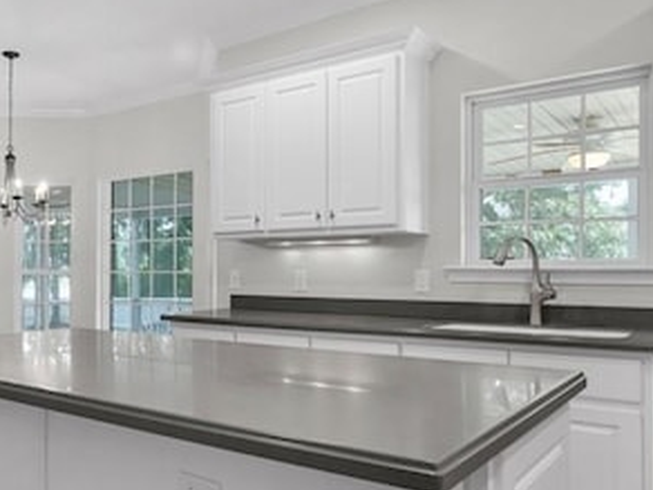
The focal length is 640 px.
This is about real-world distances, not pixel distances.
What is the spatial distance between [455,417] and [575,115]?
2.62 metres

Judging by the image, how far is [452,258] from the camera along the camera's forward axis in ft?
12.0

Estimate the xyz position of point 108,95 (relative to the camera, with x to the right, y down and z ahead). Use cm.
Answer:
(-195, -135, 553)

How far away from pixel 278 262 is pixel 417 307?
0.98m

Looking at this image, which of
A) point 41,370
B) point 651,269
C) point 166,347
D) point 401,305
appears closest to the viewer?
point 41,370

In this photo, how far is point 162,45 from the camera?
4496 millimetres

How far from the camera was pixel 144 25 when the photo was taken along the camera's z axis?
4.11 meters

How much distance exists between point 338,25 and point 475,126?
103 cm

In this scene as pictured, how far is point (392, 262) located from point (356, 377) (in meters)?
2.21

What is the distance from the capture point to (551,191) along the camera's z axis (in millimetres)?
3572

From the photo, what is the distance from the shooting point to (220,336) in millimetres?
3651

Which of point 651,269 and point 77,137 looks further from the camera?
point 77,137

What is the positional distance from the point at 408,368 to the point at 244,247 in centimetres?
273

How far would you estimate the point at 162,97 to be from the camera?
5402mm

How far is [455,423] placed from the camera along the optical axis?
1.19m

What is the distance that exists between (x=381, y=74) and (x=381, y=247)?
95cm

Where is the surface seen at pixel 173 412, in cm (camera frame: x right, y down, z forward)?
(-29, 32, 119)

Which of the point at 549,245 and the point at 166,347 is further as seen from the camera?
the point at 549,245

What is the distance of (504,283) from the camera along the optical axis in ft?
11.6

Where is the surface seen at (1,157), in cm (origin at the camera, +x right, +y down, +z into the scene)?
(-307, -84, 561)

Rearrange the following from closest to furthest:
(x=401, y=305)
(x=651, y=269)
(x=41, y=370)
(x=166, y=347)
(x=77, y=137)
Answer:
1. (x=41, y=370)
2. (x=166, y=347)
3. (x=651, y=269)
4. (x=401, y=305)
5. (x=77, y=137)

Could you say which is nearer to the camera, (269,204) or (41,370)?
(41,370)

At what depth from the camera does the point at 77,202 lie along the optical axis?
18.8ft
